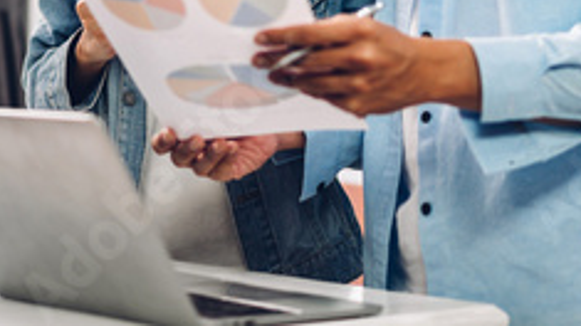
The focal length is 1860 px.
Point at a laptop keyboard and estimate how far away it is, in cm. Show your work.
Position in the image: (226, 307)
Edge pixels: (191, 300), (283, 312)
Size in the image = sqrt((283 - 191)**2 + (312 - 300)**2) = 93 px
Real size ~ 8.2 cm
Depth = focal length * real size / size in the image = 1860 * 8.2 / 93 = 164.0 cm
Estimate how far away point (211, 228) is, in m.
2.160
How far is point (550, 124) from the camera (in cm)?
171.2
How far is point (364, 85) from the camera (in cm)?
160.2
